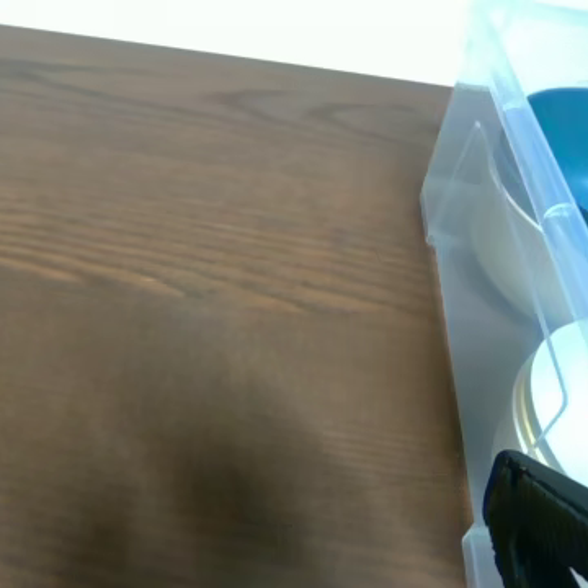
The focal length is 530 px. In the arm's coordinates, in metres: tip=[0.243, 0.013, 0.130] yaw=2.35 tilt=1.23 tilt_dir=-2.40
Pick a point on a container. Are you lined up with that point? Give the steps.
Container: pixel (543, 48)
Where the gripper would land if it went straight down: below the picture
Error right in the picture ≈ 0.210 m
Error up in the picture ≈ 0.311 m
Picture right, in the arm's axes = (cos(yaw), sin(yaw)) = (cos(2.35), sin(2.35)) = (-0.703, 0.711)
Picture up, in the arm's axes = (-sin(yaw), cos(yaw)) = (-0.711, -0.703)
Move = error right × picture right + error up × picture up = 0.210 × (-0.703, 0.711) + 0.311 × (-0.711, -0.703) = (-0.369, -0.069) m
Goal = tip + move = (0.243, 0.013) + (-0.369, -0.069) = (-0.126, -0.056) m
Length of the move = √((-0.369)² + (-0.069)²) = 0.375 m
Lined up (within 0.02 m)? 0.375 ≥ 0.02, so no
